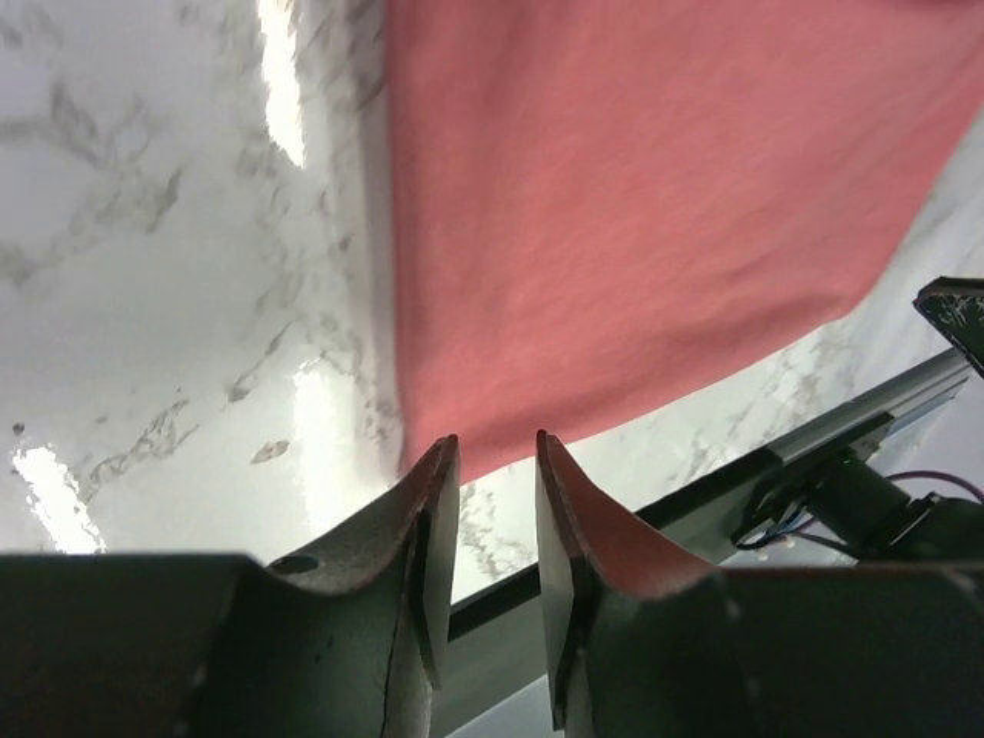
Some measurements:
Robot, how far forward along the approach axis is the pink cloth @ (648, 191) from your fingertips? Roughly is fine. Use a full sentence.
Counting only the direction the gripper points, the pink cloth @ (648, 191) is ahead of the jaw tips by 0.08 m.
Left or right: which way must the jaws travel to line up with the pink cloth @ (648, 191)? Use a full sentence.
In this image, the pink cloth @ (648, 191) sits on the gripper's right.
